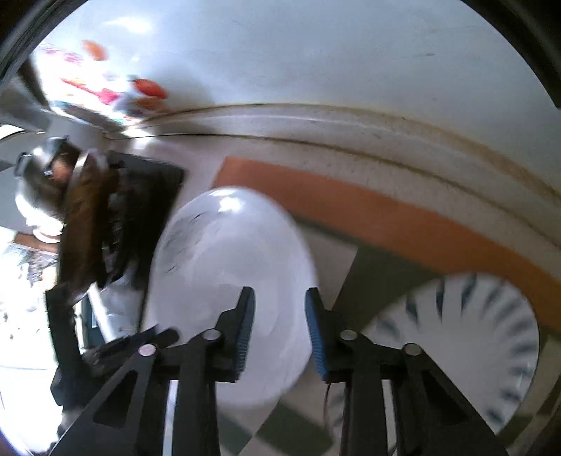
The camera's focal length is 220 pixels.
What is the depth value of the point at [153, 89]? [millimetres] No need to be exact. Approximately 181 mm
Of the point at [160, 187] and the point at [316, 182], which lies nearer to the camera? The point at [316, 182]
Identify whichever of the point at [124, 121] and the point at [227, 56] lies farther from the camera. The point at [124, 121]
